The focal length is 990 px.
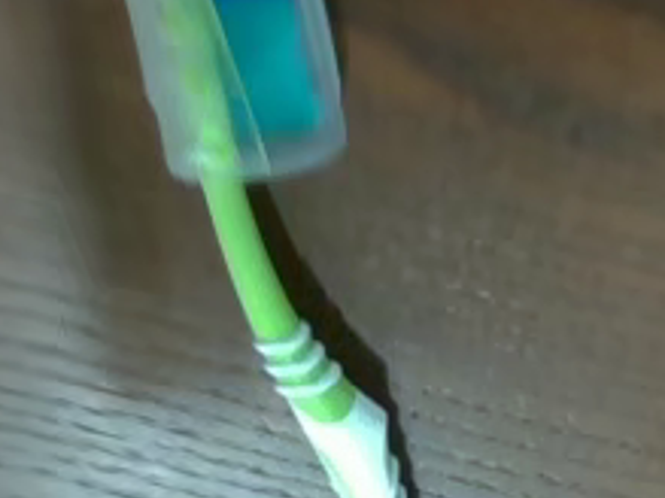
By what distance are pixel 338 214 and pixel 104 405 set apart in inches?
1.83

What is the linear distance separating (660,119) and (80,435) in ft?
0.328

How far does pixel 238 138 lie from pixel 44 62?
0.029m

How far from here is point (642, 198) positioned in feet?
0.478

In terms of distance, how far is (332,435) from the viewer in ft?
0.488

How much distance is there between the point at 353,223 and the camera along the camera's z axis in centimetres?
14.8

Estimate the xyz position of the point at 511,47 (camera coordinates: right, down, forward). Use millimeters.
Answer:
(26, -29, 142)

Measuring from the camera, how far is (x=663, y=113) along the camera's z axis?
0.143 meters

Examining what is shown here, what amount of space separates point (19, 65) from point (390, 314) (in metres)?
0.063

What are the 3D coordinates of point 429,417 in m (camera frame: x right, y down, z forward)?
(0.016, 0.027, 0.153)

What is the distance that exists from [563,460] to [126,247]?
75mm

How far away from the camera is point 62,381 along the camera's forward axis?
15.4cm

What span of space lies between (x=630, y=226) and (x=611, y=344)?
0.019m

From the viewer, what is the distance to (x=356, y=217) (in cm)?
14.8

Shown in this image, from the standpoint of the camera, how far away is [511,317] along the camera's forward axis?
15.0 cm

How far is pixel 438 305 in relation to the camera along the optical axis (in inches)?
5.90

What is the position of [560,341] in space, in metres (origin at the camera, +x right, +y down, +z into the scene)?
(0.036, 0.014, 0.150)

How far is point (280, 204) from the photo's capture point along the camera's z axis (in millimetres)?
148
